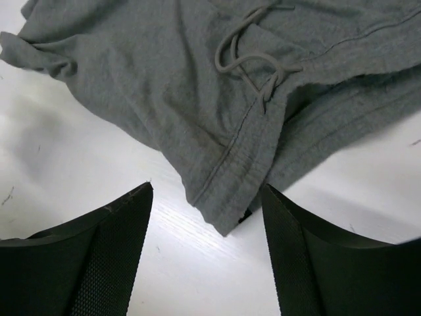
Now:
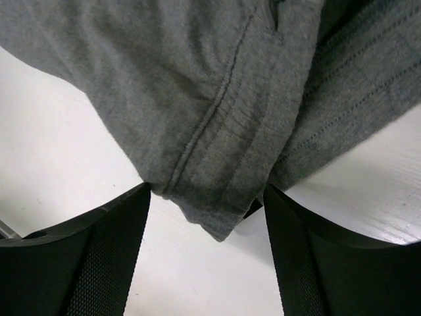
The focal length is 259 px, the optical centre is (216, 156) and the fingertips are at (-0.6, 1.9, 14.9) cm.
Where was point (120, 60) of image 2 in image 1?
[179, 120]
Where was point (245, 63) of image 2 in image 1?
[247, 128]
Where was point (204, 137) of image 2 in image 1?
[223, 165]
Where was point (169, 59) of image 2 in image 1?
[202, 123]
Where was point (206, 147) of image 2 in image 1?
[224, 170]
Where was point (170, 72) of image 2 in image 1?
[203, 129]
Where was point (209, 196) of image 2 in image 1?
[224, 199]
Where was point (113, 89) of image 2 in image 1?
[171, 135]
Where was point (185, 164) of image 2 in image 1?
[212, 178]
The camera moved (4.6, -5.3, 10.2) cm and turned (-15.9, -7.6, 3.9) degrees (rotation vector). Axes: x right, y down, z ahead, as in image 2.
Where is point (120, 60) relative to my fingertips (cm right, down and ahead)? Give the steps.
Match in image 1: (179, 120)
Lens distortion: small
Corrected for the turn = (179, 120) rotated by (15.9, 7.6, -3.9) degrees = (207, 44)
Parallax in x = 207 - 120 = 87 px
Pixels from centre = 207 - 216 = -9 px
Depth = (focal length · move right - pixels from centre · move ahead) / parallax = (259 · 4.6 - (-9) · 10.2) / 87 = (1191.4 - (-91.8)) / 87 = 1283.2 / 87 = 14.7 cm
Right of the camera = (x - centre x) · depth / focal length = (120 - 216) · 14.7 / 259 = -5.4 cm
Down from the camera = (y - centre y) · depth / focal length = (60 - 156) · 14.7 / 259 = -5.4 cm
From the fingertips = (right, down, depth) - fingertips = (-5.4, -5.4, 14.7) - (-0.6, 1.9, 14.9) = (-4.8, -7.3, -0.2) cm
Between the fingers? no
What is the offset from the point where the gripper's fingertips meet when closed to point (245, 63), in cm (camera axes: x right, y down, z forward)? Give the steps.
Match in image 1: (247, 128)
Lens distortion: small
Corrected for the turn = (247, 128) rotated by (15.9, 7.6, -3.9) degrees = (282, 46)
Parallax in x = 282 - 245 = 37 px
Pixels from centre = 282 - 216 = 66 px
Depth = (focal length · move right - pixels from centre · move ahead) / parallax = (259 · 4.6 - 66 · 10.2) / 37 = (1191.4 - 673.2) / 37 = 518.2 / 37 = 14.0 cm
Right of the camera = (x - centre x) · depth / focal length = (245 - 216) · 14.0 / 259 = 1.6 cm
Down from the camera = (y - centre y) · depth / focal length = (63 - 156) · 14.0 / 259 = -5.0 cm
From the fingertips = (right, down, depth) - fingertips = (1.6, -5.0, 14.0) - (-0.6, 1.9, 14.9) = (2.2, -6.9, -0.9) cm
Between the fingers? no
